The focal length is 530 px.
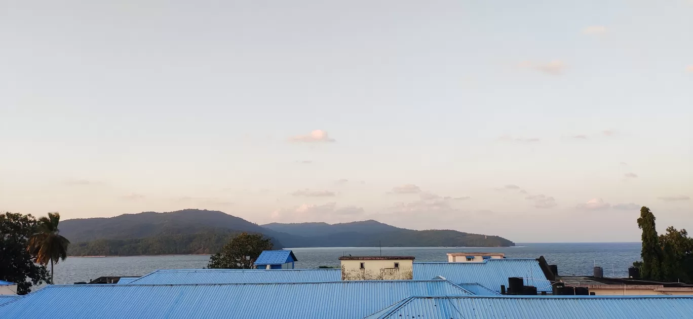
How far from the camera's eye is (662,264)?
65.3 meters

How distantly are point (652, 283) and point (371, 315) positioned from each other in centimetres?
2753

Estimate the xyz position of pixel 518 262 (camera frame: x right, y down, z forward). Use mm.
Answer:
(15389, 9152, 47094)

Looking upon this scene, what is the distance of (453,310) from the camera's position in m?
26.1

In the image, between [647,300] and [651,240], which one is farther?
[651,240]

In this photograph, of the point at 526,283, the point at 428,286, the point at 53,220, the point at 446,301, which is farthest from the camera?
the point at 53,220

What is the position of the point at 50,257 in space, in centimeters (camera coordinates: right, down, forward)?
(-3416, 1137, 6091)

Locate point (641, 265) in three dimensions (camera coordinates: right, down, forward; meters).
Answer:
(43.39, 15.63, 77.75)

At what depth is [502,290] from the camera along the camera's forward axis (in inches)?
1563

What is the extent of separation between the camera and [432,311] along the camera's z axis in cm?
2578

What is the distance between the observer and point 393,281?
35.0 meters

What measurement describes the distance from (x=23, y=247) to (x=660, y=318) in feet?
228

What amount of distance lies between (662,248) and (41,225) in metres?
75.5

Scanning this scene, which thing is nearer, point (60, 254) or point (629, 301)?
point (629, 301)

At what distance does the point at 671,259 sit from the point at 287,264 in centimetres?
4821

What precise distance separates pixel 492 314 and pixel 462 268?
20399mm

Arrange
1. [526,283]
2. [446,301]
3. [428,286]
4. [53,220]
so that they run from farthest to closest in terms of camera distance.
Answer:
[53,220] → [526,283] → [428,286] → [446,301]

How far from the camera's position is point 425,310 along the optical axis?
2588cm

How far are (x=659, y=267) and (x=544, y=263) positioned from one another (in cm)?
2787

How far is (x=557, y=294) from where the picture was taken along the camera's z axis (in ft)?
111

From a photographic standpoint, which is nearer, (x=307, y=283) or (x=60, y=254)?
(x=307, y=283)

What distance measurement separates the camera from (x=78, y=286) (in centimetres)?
3638

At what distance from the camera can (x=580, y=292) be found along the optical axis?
3434cm
